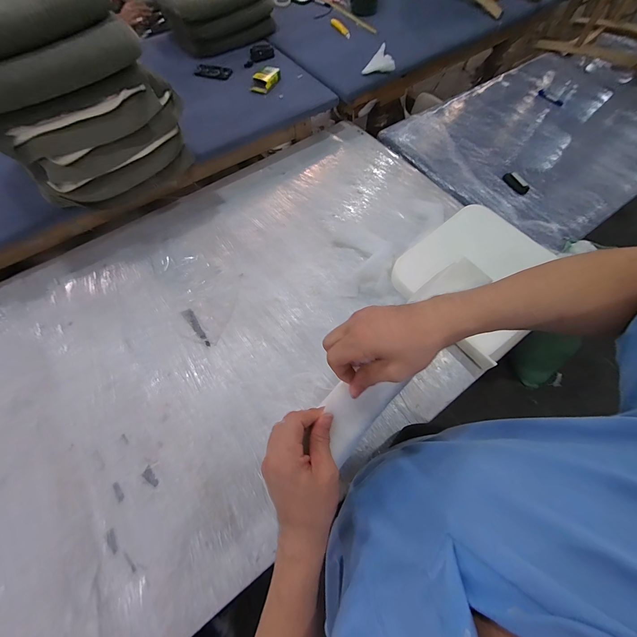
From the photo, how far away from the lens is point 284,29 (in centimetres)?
141.9

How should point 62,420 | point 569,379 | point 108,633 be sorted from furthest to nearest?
1. point 569,379
2. point 62,420
3. point 108,633

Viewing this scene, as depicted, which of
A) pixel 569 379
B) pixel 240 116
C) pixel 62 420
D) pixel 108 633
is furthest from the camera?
pixel 569 379

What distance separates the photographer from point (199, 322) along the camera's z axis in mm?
894

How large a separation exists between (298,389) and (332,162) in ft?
3.21

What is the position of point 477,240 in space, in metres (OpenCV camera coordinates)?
(0.523, -0.256, 0.928)

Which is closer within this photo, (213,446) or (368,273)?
(213,446)

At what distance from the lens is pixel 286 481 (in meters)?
0.28

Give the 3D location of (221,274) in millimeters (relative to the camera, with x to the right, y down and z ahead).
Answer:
(-339, -152, 980)

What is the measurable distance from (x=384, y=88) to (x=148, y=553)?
1.96 m

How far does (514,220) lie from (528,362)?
2.537ft

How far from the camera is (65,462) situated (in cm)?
73.6

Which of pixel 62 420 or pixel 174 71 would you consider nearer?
pixel 62 420

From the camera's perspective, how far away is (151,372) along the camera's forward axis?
82.7cm

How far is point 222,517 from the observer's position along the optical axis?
68.1 cm

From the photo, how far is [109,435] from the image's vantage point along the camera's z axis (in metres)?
0.76

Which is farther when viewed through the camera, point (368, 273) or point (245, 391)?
point (368, 273)

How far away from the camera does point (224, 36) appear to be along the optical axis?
1.30m

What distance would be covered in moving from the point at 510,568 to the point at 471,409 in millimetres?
1281

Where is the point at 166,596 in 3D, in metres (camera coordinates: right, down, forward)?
(-0.336, 0.616, 0.622)

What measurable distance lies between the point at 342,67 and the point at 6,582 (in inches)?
78.46

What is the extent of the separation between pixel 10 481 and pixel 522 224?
173.5 cm

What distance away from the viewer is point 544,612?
0.487 ft
